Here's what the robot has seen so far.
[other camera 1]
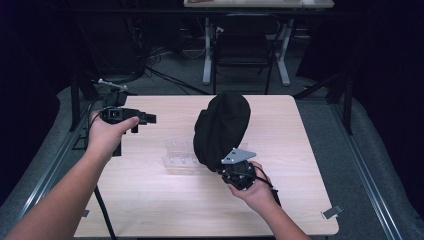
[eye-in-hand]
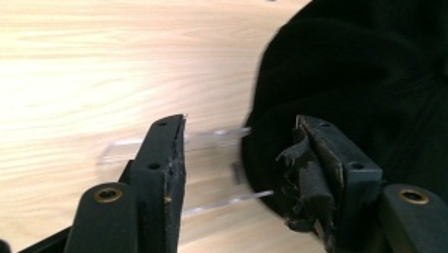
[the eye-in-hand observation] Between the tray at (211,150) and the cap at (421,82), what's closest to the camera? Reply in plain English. The cap.
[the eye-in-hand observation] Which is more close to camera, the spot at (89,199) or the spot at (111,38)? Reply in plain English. I'd say the spot at (89,199).
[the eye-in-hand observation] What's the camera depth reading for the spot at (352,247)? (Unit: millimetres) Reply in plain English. 79 millimeters.
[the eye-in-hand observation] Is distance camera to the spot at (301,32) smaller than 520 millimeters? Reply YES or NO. YES.
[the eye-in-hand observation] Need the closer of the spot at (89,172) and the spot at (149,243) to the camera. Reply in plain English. The spot at (149,243) is nearer the lens.
